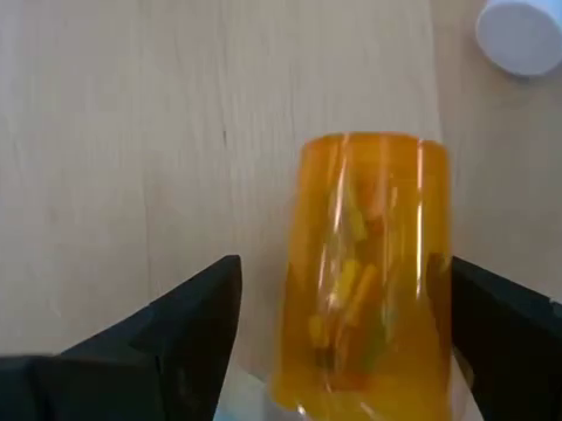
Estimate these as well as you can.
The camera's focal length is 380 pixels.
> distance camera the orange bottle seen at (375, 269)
8.6 centimeters
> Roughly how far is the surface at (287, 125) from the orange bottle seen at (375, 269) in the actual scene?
5.7 centimeters
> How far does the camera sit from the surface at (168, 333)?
6.4 centimeters
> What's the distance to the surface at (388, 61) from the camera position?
12.1 centimeters
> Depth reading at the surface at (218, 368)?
8.7 centimeters
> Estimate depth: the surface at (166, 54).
12.3 centimeters
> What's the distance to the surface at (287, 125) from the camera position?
12.0 centimeters
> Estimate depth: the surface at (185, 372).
6.9 centimeters
